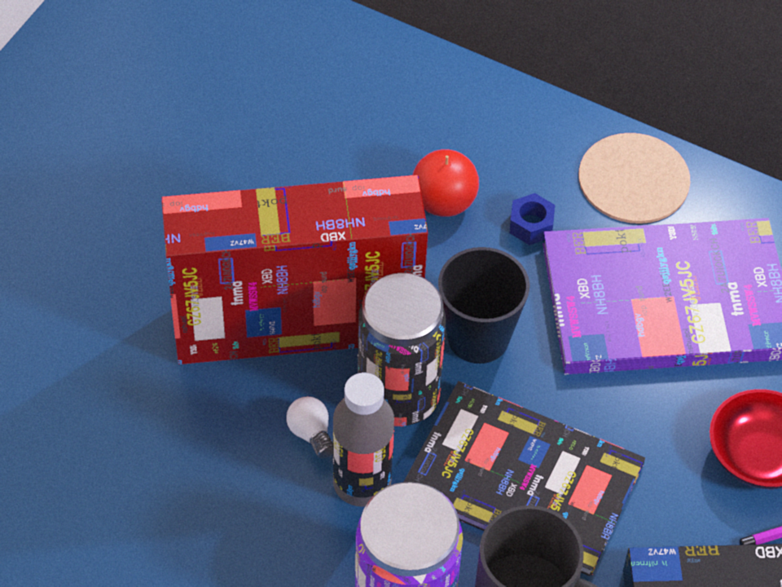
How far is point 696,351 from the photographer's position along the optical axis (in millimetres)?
1768

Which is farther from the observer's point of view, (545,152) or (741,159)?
(741,159)

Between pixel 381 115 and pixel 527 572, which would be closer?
pixel 527 572

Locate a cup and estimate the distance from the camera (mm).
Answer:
[482, 297], 1790 mm

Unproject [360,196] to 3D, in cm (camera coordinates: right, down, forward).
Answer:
(-2.5, -7.9, 167.7)

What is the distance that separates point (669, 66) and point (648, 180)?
0.326m

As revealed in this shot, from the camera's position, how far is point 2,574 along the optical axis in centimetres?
165.2

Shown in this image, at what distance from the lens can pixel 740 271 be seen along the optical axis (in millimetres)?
1818

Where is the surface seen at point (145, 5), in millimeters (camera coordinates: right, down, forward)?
(-240, -281, 2008)

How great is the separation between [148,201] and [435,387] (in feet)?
1.121

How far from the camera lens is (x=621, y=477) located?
1.704 m

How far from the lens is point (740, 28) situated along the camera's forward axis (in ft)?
6.852

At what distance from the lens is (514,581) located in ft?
5.429

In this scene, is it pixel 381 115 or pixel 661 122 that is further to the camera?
pixel 661 122

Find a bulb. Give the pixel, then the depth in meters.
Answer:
(311,424), 1.705 meters

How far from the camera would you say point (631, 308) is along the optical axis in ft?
5.881

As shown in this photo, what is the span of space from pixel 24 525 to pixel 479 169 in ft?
1.757

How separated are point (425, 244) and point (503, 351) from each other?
158mm

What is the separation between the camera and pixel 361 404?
158.4 cm
